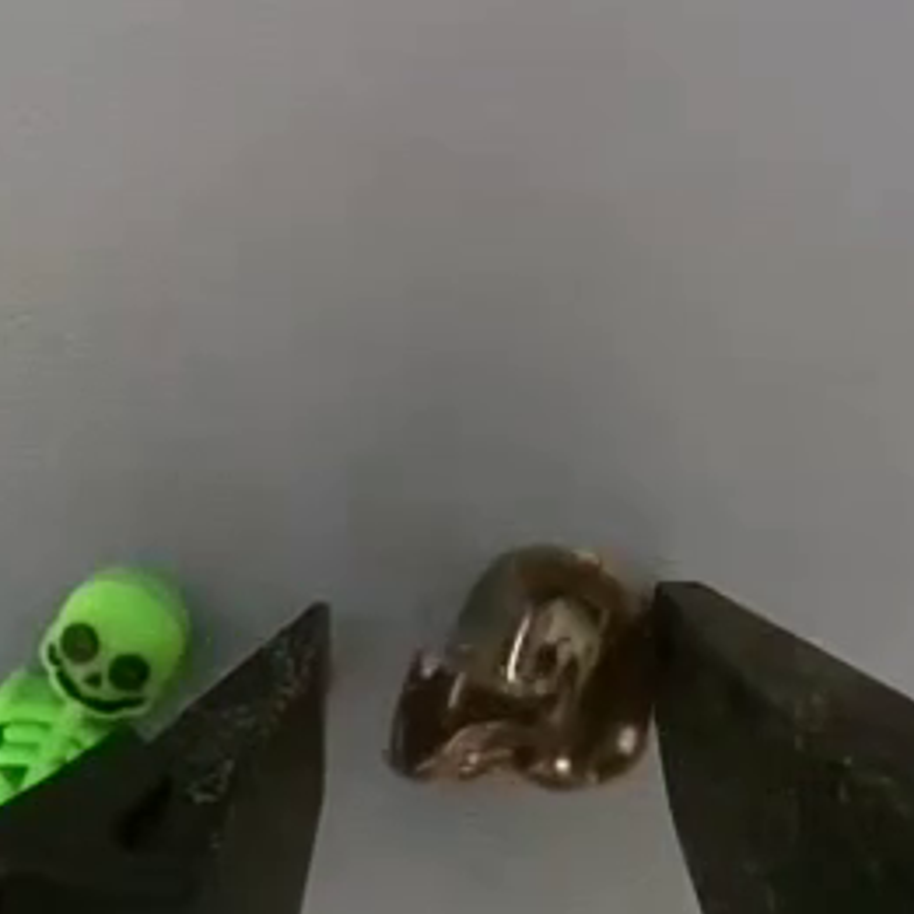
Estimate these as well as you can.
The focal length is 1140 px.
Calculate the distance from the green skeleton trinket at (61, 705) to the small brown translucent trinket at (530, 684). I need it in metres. Roughly 0.040m.
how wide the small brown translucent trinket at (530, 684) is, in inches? roughly 0.8in
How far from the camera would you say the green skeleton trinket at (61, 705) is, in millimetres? Looks like 97mm.
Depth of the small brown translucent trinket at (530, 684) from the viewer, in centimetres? Somewhere near 9.6cm.
